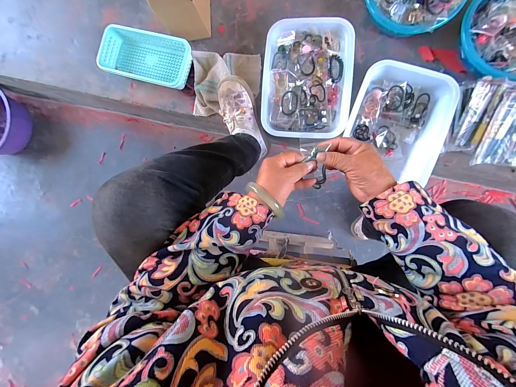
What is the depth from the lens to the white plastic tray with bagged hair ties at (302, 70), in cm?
58.9
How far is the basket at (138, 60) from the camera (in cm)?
65.5
